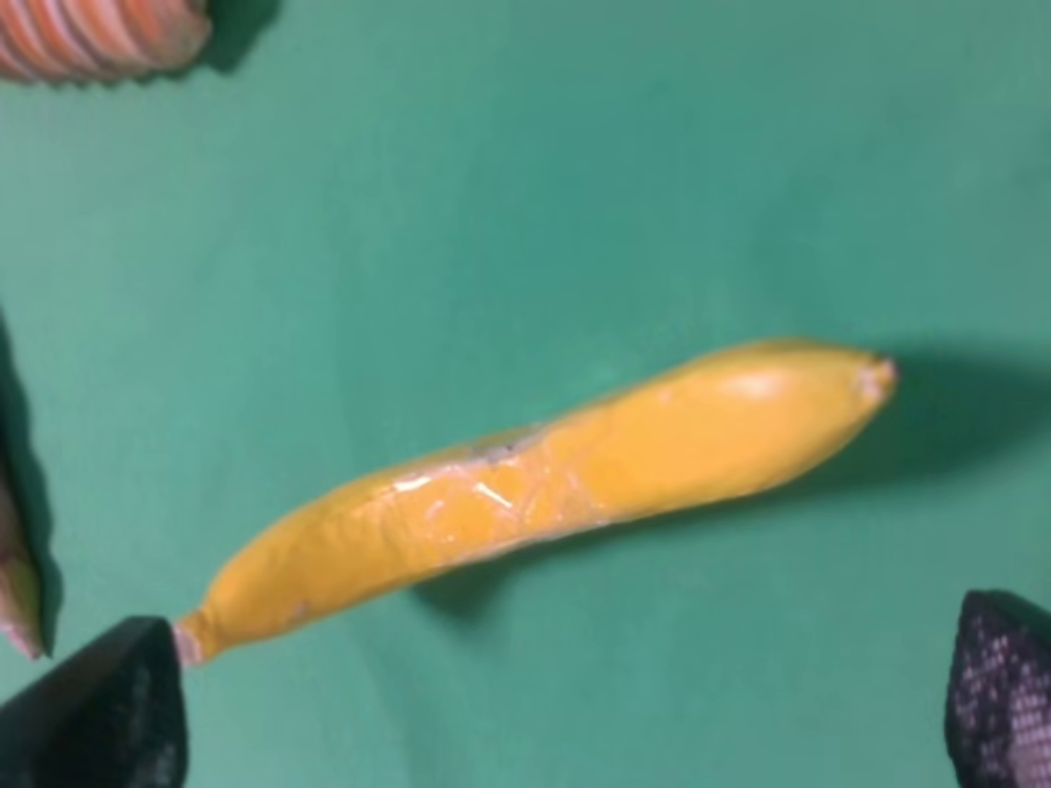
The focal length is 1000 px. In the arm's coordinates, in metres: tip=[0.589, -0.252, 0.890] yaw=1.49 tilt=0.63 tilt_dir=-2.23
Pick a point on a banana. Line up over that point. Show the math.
Banana: pixel (746, 417)
Where the gripper would land: (804, 497)
Gap right in the image ~ 0.001 m
Gap up in the image ~ 0.022 m
Image right, in the arm's axes = (cos(yaw), sin(yaw)) = (cos(1.49), sin(1.49)) = (0.081, 0.997)
Image up, in the arm's axes = (-sin(yaw), cos(yaw)) = (-0.997, 0.081)
Move = gap right * image right + gap up * image up = 0.001 * (0.081, 0.997) + 0.022 * (-0.997, 0.081) = (-0.022, 0.003) m
Goal = tip + move = (0.589, -0.252) + (-0.022, 0.003) = (0.567, -0.249) m
Distance to move = sqrt((-0.022)**2 + 0.003**2) = 0.022 m
Lined up before moving (within 0.02 m)? 0.022 >= 0.02, so no
